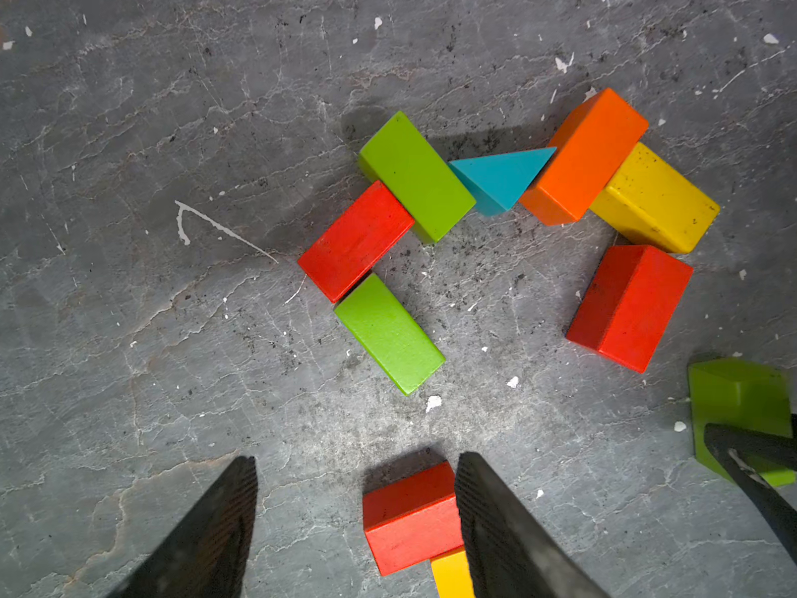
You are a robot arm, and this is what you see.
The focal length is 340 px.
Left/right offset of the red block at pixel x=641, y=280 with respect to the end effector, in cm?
right by 15.2
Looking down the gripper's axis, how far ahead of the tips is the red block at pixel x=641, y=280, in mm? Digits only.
100
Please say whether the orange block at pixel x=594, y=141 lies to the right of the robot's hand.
yes
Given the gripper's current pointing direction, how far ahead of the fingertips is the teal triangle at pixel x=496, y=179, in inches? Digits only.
4.6
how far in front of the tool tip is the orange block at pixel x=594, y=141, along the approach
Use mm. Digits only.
125
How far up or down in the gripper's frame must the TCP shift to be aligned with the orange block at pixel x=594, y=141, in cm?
up by 7.3
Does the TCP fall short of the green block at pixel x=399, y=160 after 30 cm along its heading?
no
